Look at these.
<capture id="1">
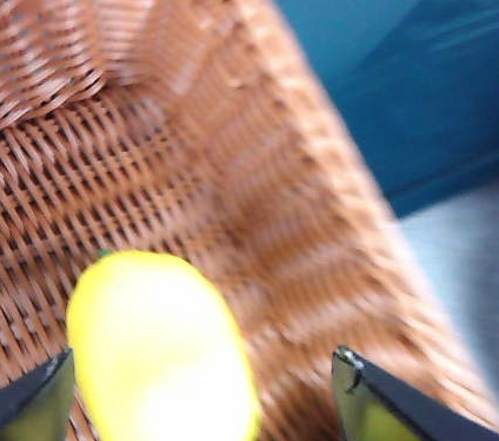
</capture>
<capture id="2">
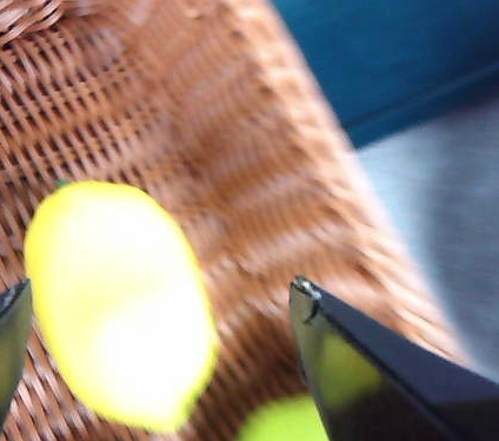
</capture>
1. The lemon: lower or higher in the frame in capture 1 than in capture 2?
lower
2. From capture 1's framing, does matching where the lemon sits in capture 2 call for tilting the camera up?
no
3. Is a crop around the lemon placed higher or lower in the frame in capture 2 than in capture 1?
higher
